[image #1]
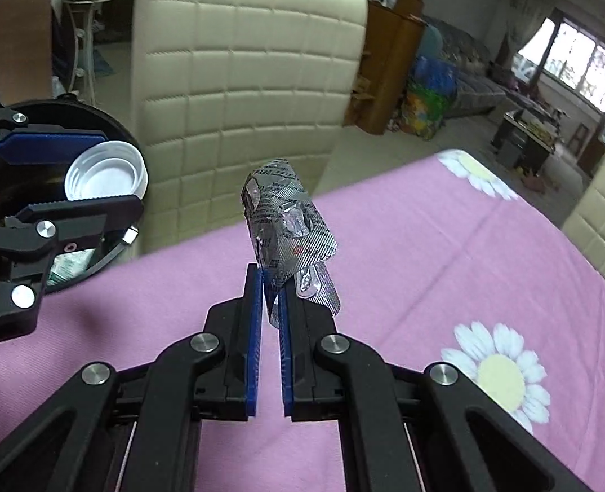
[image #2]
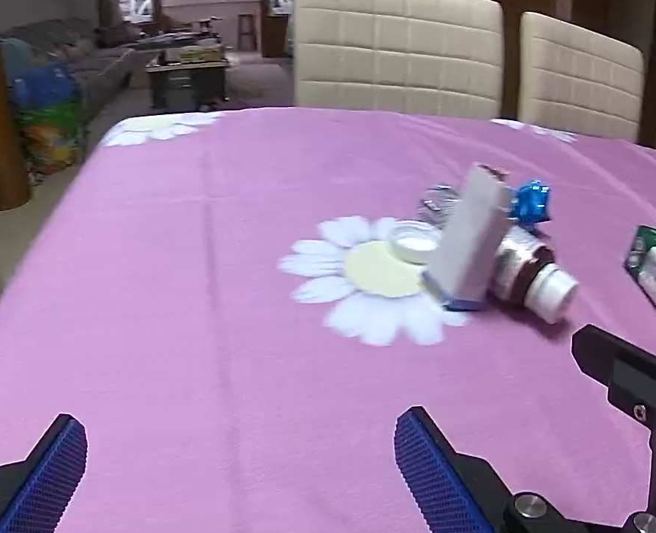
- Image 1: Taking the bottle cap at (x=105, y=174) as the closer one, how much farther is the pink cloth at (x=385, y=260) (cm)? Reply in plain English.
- 17.0 cm more distance.
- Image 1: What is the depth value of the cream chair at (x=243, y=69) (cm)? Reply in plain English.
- The cream chair at (x=243, y=69) sits about 43.7 cm away.
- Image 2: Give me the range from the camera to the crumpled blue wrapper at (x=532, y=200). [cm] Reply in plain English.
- I'd estimate 33.9 cm.
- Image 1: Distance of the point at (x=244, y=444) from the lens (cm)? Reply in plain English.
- Around 17.9 cm.
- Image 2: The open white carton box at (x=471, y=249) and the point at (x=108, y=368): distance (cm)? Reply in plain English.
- Roughly 20.5 cm.
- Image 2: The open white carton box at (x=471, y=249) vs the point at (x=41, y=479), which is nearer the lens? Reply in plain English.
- The point at (x=41, y=479) is in front.
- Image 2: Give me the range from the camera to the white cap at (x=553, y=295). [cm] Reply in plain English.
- It's about 24.4 cm away.
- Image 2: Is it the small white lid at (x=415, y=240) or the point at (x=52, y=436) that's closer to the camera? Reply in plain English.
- Looks like the point at (x=52, y=436).
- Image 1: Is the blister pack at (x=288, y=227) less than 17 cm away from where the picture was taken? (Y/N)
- Y
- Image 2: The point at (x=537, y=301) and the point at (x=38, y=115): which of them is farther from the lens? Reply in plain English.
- Farther: the point at (x=38, y=115)
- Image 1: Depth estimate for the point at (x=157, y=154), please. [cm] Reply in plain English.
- About 43.5 cm from the camera.
